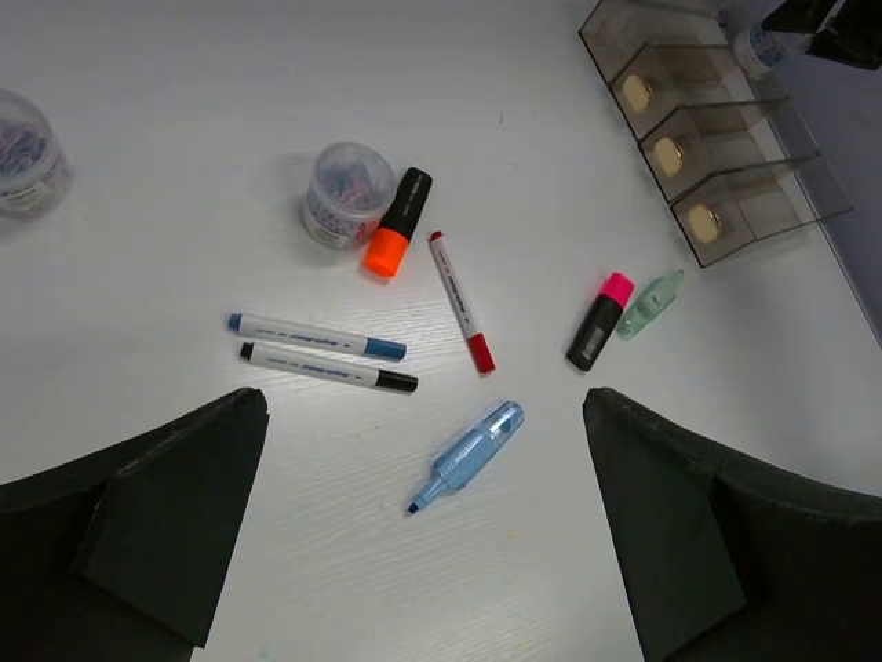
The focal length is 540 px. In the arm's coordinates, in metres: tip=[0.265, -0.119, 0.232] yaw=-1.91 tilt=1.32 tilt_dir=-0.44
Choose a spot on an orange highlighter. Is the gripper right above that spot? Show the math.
Orange highlighter: at (387, 248)
Where the gripper would land: (300, 496)
Gap right in the picture ≈ 0.043 m
Gap up in the picture ≈ 0.179 m
Picture right, in the arm's axes = (cos(yaw), sin(yaw)) = (cos(-1.91), sin(-1.91)) = (-0.333, -0.943)
Picture up, in the arm's axes = (-sin(yaw), cos(yaw)) = (0.943, -0.333)
Move = gap right × picture right + gap up × picture up = 0.043 × (-0.333, -0.943) + 0.179 × (0.943, -0.333) = (0.154, -0.100) m
Target = tip + move = (0.265, -0.119) + (0.154, -0.100) = (0.419, -0.219) m
Distance to move = √(0.154² + (-0.100)²) = 0.184 m
Lined up (within 0.02 m)? 0.184 ≥ 0.02, so no
